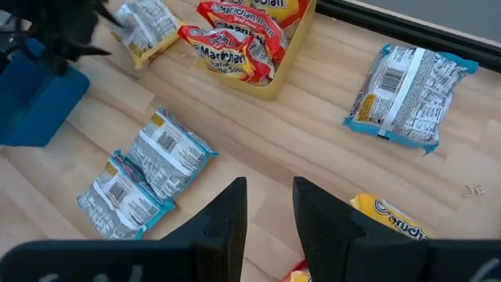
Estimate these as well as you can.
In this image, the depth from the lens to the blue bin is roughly 45.2 centimetres.
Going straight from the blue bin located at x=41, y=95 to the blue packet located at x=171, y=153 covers 28.4 centimetres.
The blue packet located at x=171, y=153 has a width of 11.7 centimetres.
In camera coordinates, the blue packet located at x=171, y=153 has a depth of 38.4 centimetres.
